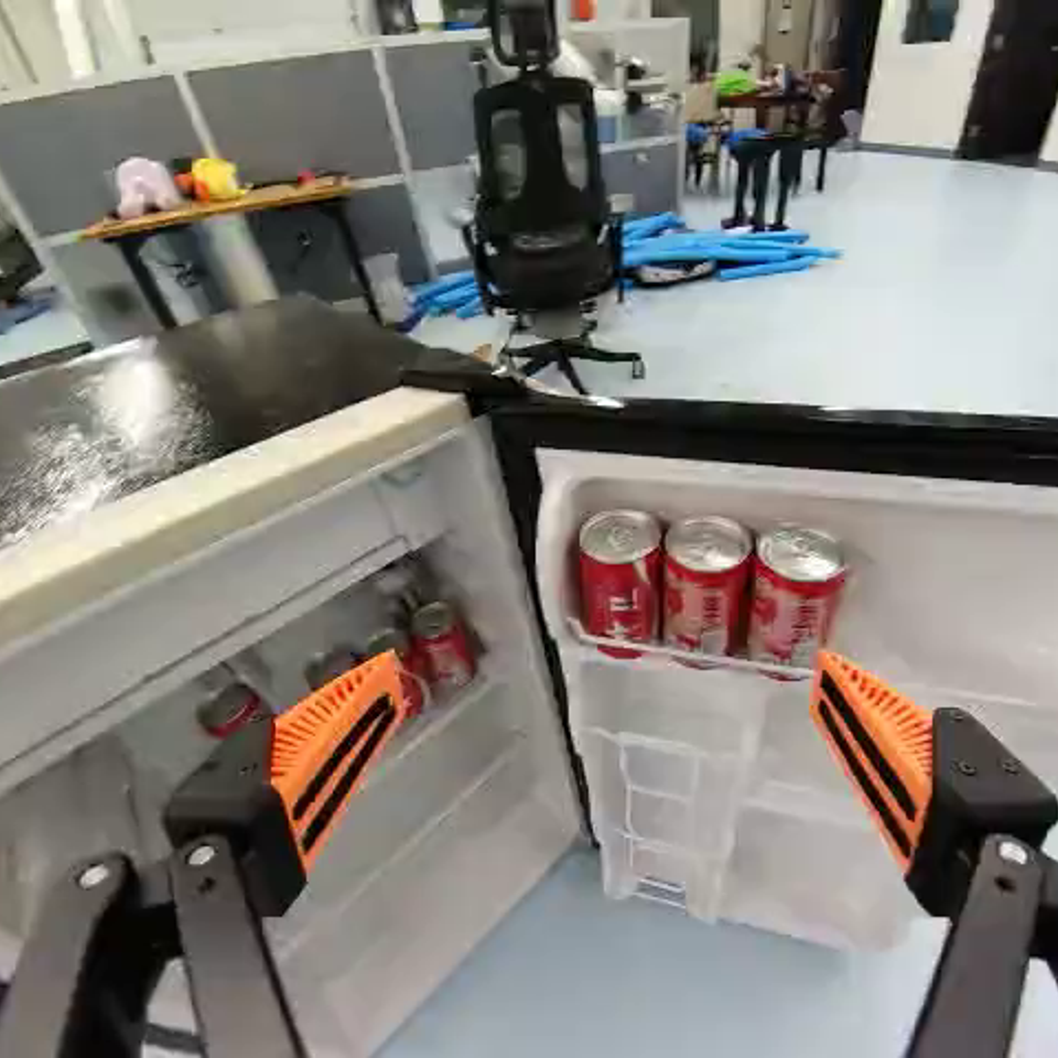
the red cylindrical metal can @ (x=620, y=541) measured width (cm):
5.2
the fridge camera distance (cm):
30.4
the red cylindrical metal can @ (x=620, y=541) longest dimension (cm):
8.9
